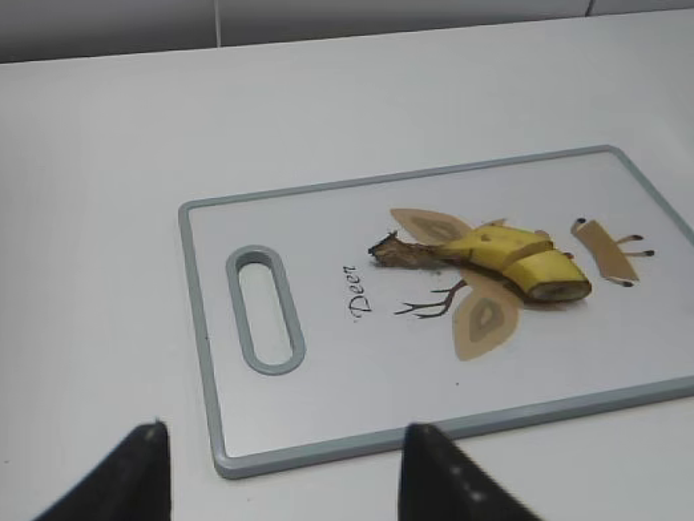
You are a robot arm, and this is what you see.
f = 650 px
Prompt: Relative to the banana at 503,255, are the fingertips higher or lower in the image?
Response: lower

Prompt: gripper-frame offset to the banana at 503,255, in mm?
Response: 147 mm to the right, then 51 mm down, then 312 mm forward

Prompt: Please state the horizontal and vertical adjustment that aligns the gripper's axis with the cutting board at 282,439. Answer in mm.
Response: 2 mm to the right, then 131 mm down

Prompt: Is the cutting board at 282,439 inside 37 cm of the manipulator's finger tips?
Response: yes

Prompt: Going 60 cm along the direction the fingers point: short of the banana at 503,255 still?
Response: no

